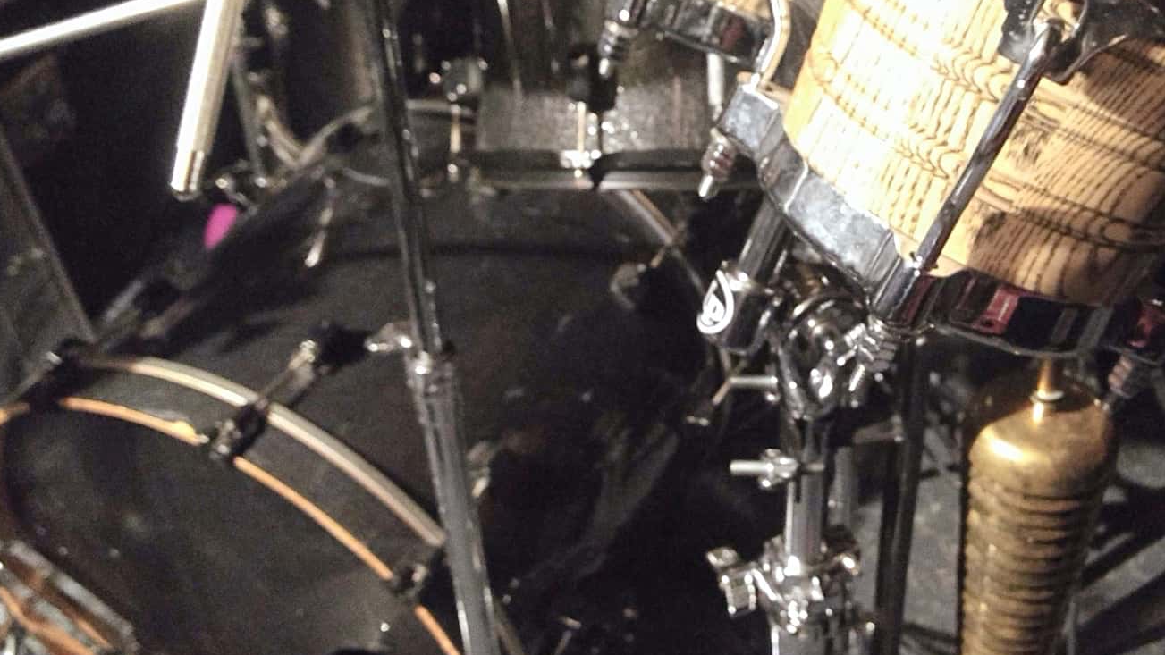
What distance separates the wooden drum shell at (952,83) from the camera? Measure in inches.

~30.3 inches

